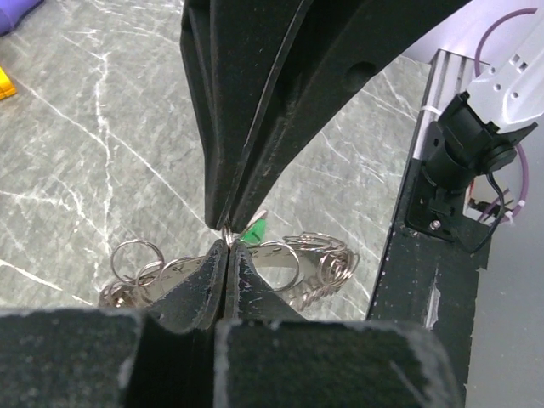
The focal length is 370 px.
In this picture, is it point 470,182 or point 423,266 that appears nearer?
point 423,266

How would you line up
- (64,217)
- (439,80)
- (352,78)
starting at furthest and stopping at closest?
1. (439,80)
2. (64,217)
3. (352,78)

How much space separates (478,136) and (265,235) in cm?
26.5

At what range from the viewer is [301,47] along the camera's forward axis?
9.1 cm

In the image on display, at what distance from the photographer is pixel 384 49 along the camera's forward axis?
89 mm

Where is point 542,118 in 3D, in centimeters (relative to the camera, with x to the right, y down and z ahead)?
(44.7, -14.1, 63.4)

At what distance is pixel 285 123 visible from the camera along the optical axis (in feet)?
0.348

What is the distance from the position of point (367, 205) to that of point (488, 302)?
0.602 ft

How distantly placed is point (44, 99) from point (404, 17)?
1.940 feet

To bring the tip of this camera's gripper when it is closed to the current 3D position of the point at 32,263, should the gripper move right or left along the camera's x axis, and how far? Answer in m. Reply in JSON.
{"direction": "left", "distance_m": 0.264}

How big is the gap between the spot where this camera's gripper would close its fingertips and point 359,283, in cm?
33.6

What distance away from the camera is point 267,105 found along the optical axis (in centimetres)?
10.1

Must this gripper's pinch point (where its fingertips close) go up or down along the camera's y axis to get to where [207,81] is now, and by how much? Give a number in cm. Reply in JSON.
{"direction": "up", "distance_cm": 6.0}

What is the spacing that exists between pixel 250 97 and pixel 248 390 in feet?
0.265

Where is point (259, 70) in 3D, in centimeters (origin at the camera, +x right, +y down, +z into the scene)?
(-0.3, -3.3, 9.1)

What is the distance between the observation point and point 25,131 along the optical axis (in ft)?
1.624

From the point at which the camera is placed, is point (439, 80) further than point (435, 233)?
Yes

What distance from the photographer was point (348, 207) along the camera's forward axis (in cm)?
50.2

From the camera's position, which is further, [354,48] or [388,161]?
[388,161]

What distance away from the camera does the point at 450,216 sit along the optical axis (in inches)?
19.77

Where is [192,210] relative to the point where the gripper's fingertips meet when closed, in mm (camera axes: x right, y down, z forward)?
(-87, -10, 321)

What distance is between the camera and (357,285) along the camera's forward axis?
45.1 cm

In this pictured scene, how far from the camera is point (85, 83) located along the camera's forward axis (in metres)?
0.552

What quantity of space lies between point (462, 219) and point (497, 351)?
0.165 meters

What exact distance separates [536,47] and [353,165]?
245mm

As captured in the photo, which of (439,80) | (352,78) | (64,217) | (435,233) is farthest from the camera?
(439,80)

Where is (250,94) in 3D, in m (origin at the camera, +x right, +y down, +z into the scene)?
(-0.006, -0.029, 0.097)
